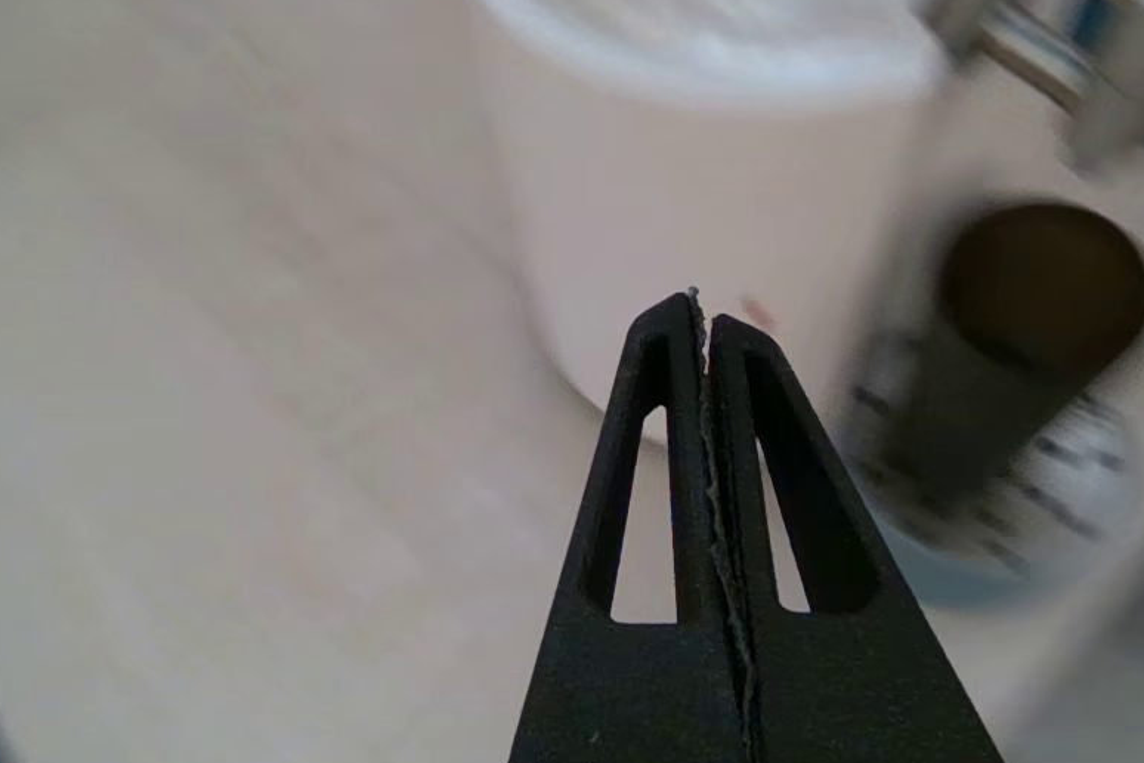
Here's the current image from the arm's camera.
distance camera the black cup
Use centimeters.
34.2 centimeters
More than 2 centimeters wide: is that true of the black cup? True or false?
true
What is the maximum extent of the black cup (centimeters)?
13.0 centimeters
